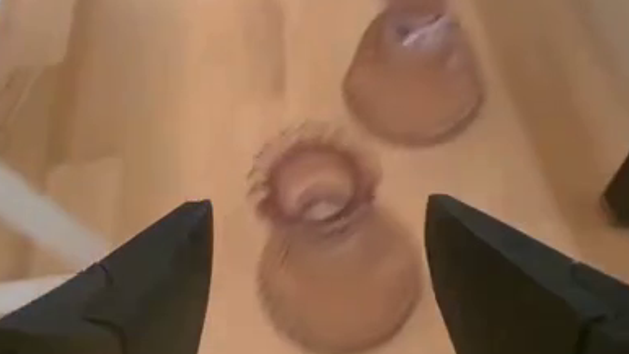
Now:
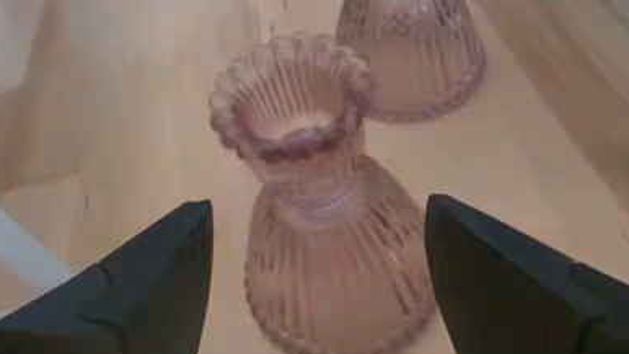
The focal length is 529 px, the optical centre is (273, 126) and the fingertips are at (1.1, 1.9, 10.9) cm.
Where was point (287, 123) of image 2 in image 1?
[304, 184]
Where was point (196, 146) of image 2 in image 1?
[221, 141]
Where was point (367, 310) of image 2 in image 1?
[358, 316]
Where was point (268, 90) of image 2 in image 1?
[292, 163]
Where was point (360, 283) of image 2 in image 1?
[357, 289]
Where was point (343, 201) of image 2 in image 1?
[345, 239]
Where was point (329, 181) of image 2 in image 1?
[336, 231]
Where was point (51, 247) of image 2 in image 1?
[94, 226]
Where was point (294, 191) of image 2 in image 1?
[305, 242]
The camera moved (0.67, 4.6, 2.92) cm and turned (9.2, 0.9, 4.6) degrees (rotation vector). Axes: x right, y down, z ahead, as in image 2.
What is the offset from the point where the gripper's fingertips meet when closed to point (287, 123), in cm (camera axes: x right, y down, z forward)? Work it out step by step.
Same point in image 1: (304, 184)
Lens distortion: small
Corrected for the turn = (304, 184) rotated by (-9.2, -0.9, -4.6) degrees = (305, 270)
Shift in y = 270 − 123 = 147 px
Pixels from centre = 270 − 126 = 144 px
Depth = (focal length × move down − pixels from centre × move ahead) ÷ shift = (529 × 4.6 − 144 × 2.92) ÷ 147 = (2433.4 − 420.48) ÷ 147 = 2012.92 ÷ 147 = 13.7 cm
Right of the camera = (x − centre x) × depth ÷ focal length = (287 − 273) × 13.7 ÷ 529 = 0.4 cm
Down from the camera = (y − centre y) × depth ÷ focal length = (123 − 126) × 13.7 ÷ 529 = -0.1 cm
Offset = (right, down, depth) − fingertips = (0.4, -0.1, 13.7) − (1.1, 1.9, 10.9) = (-0.7, -2.0, 2.8) cm
Between the fingers? no
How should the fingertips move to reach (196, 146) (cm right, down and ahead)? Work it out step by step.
Same point in image 1: (221, 141)
Lens distortion: small
Corrected for the turn = (221, 141) rotated by (-9.2, -0.9, -4.6) degrees = (216, 232)
Shift in y = 232 − 146 = 86 px
Pixels from centre = 232 − 126 = 106 px
Depth = (focal length × move down − pixels from centre × move ahead) ÷ shift = (529 × 4.6 − 106 × 2.92) ÷ 86 = (2433.4 − 309.52) ÷ 86 = 2123.88 ÷ 86 = 24.7 cm
Right of the camera = (x − centre x) × depth ÷ focal length = (196 − 273) × 24.7 ÷ 529 = -3.6 cm
Down from the camera = (y − centre y) × depth ÷ focal length = (146 − 126) × 24.7 ÷ 529 = 0.9 cm
Offset = (right, down, depth) − fingertips = (-3.6, 0.9, 24.7) − (1.1, 1.9, 10.9) = (-4.7, -1.0, 13.8) cm
Between the fingers? no
